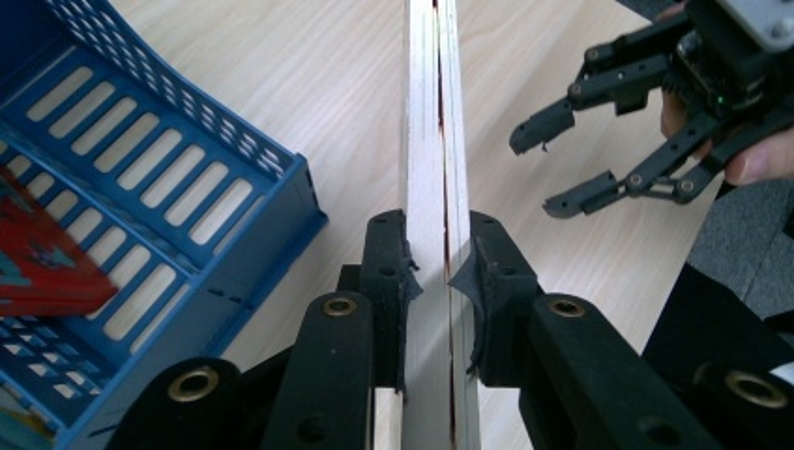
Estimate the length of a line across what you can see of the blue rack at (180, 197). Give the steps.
Real size ≈ 18.8 cm
Edge pixels: (60, 224), (323, 224)
Apparent size = 323 - 60 = 263 px
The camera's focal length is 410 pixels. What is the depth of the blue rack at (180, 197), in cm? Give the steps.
Distance = focal length · real size / apparent size = 410 · 18.8 / 263 = 29.3 cm
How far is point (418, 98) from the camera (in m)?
0.138
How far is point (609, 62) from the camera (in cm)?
22.9
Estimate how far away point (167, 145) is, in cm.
31.7
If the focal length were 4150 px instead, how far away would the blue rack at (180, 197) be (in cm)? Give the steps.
Distance = focal length · real size / apparent size = 4150 · 18.8 / 263 = 296.7 cm
